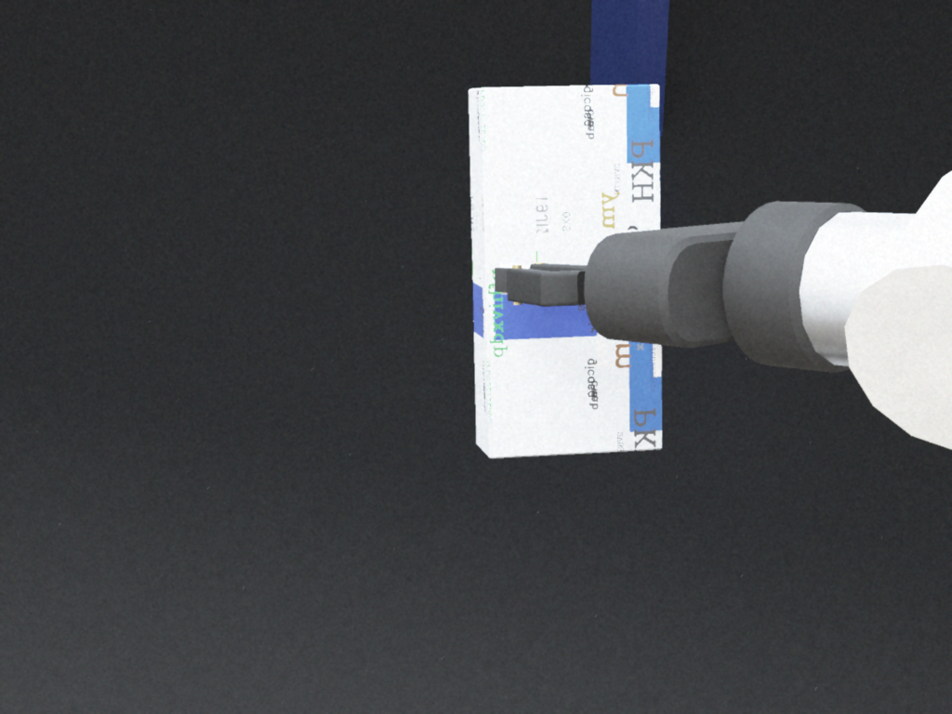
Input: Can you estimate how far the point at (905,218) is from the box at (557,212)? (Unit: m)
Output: 0.19 m.
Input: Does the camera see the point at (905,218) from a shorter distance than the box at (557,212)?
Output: Yes.
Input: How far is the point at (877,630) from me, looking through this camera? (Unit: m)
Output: 2.08 m.
